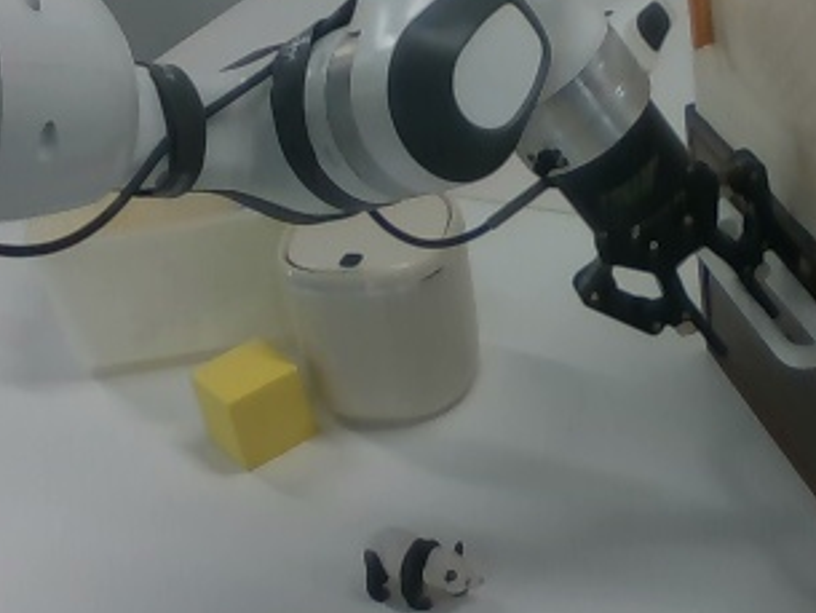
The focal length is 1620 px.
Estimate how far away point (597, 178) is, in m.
0.909
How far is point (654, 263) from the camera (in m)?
0.962
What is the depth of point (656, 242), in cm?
95.5
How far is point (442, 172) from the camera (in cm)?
79.9
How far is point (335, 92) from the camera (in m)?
0.803
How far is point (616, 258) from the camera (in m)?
0.963
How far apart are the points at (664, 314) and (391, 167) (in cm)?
25.4
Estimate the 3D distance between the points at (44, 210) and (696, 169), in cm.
41.7
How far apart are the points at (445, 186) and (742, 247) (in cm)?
25.0
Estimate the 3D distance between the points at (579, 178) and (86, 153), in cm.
33.9
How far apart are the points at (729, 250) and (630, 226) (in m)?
0.076
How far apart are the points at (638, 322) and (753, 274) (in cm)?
7.6
